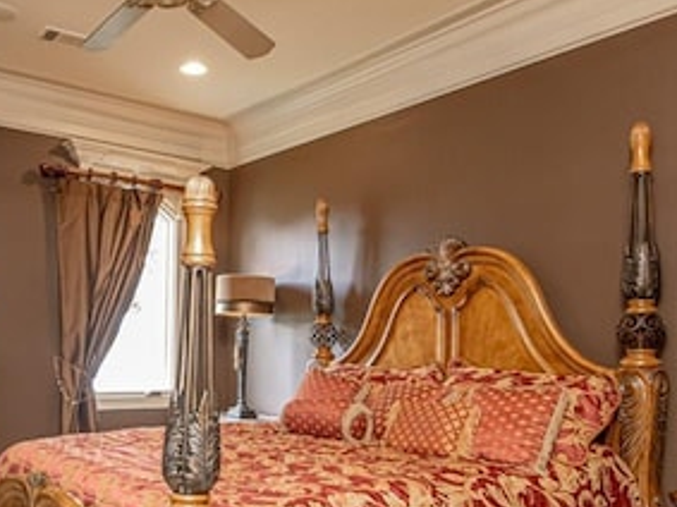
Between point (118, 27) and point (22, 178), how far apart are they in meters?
2.02

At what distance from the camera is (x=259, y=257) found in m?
5.25

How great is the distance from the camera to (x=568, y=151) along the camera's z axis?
3.69m

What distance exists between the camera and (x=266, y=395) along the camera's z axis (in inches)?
197

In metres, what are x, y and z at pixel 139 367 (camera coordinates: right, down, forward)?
(-1.40, 0.80, 4.86)

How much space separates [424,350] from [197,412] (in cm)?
251

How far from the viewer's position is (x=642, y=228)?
3.23 metres

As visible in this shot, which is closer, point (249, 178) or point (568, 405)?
point (568, 405)

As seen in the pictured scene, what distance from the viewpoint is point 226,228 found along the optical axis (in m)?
5.57

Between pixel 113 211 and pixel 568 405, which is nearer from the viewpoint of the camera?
pixel 568 405

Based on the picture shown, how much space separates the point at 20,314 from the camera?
423 cm

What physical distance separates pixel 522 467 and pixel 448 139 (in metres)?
1.98

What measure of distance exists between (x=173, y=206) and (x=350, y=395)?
226 centimetres

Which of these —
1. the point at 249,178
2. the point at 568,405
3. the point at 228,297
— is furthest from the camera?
the point at 249,178

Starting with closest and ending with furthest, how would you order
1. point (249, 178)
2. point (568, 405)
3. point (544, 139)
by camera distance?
point (568, 405)
point (544, 139)
point (249, 178)

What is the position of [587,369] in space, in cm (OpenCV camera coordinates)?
(104, 52, 333)

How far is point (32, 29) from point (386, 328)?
8.12ft

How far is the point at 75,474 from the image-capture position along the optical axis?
227cm

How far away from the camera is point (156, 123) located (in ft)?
16.6

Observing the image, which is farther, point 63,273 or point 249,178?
point 249,178

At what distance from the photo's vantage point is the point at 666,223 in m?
3.30

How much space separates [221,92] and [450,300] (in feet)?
6.68

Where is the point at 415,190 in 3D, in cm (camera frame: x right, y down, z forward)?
(39, -33, 428)
